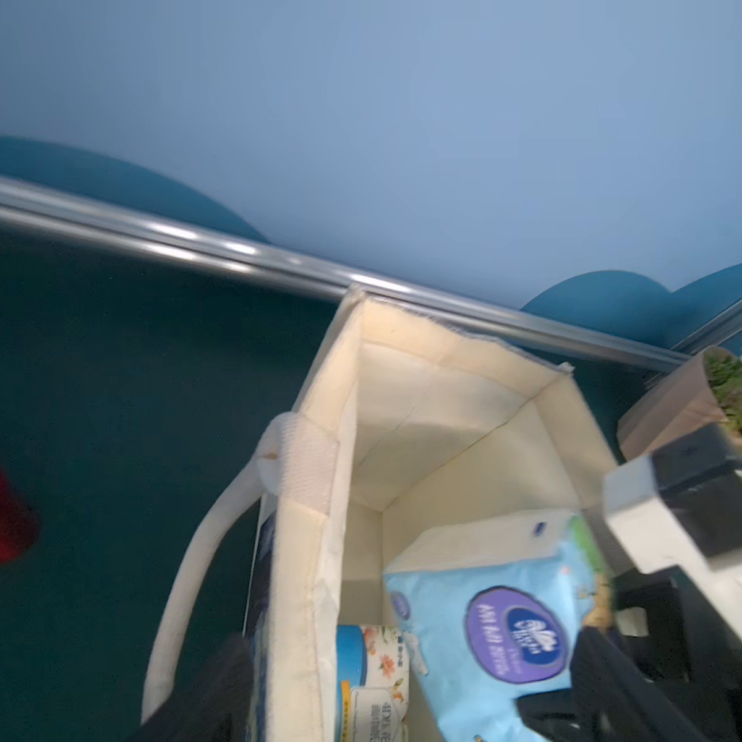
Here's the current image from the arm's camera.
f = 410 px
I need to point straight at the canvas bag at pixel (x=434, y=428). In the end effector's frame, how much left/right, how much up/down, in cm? right by 1.6 centimeters, then down by 7.9 centimeters
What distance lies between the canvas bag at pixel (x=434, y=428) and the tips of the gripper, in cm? 23.0 centimeters
